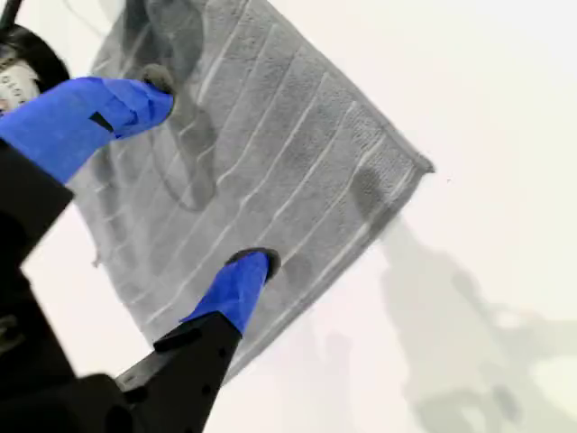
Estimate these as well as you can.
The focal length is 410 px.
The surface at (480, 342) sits 20 centimeters from the camera.
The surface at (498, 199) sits 19 centimeters from the camera.
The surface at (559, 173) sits 18 centimeters from the camera.
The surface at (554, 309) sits 18 centimeters from the camera.
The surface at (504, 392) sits 20 centimeters from the camera.
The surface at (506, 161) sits 19 centimeters from the camera.
